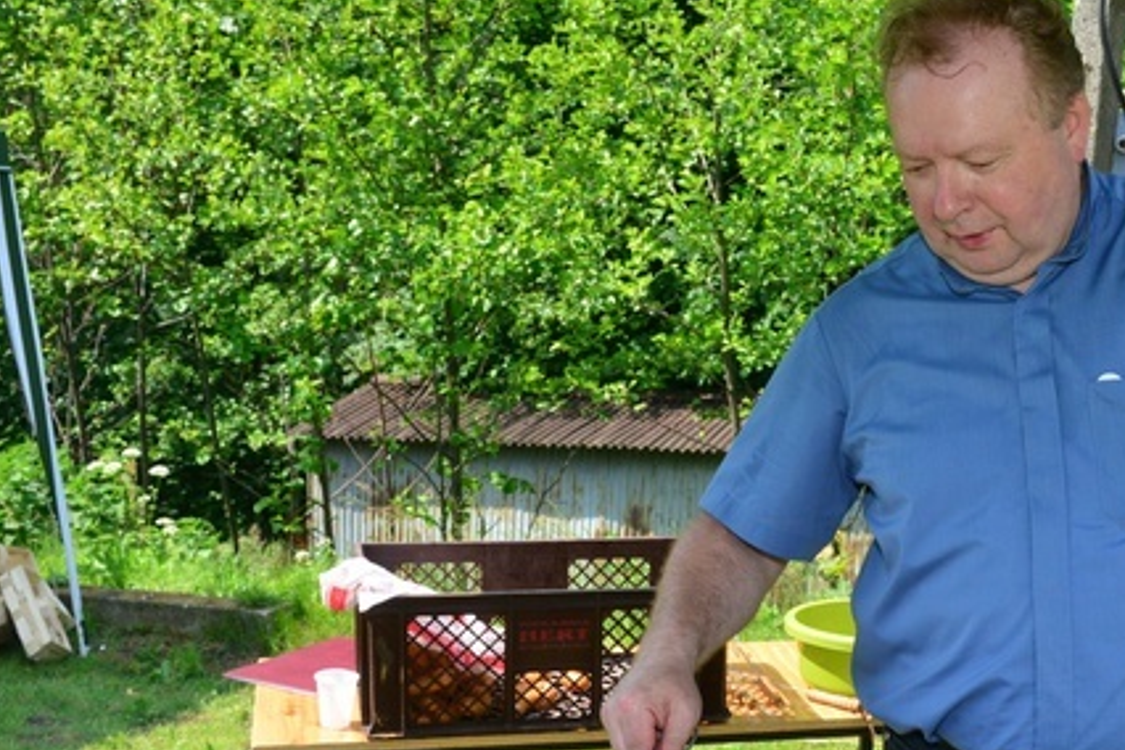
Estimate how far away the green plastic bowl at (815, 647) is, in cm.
488.7
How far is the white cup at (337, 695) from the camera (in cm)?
422.7
